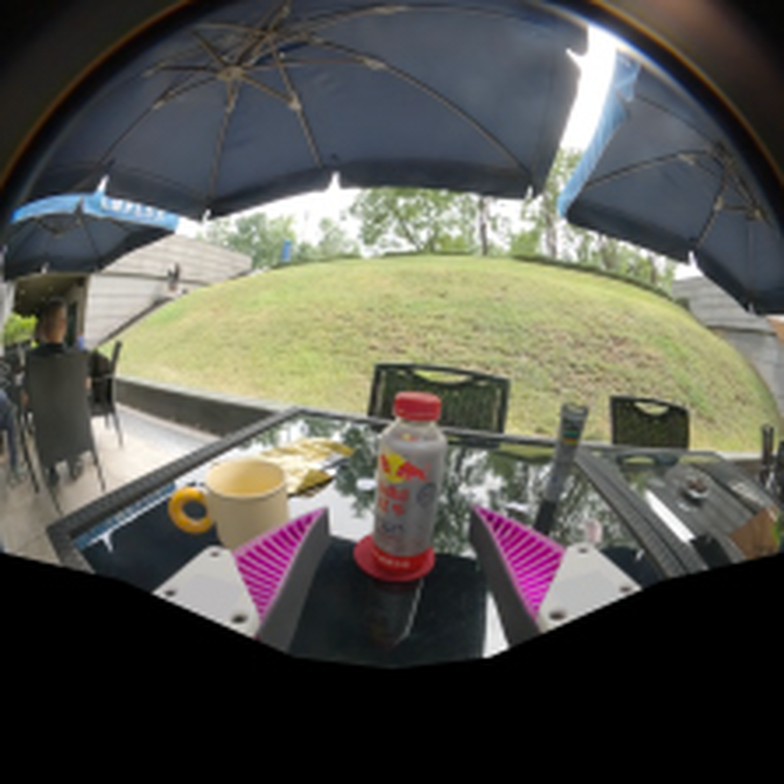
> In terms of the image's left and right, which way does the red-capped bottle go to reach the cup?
Left.
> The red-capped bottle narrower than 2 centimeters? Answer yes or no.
No.
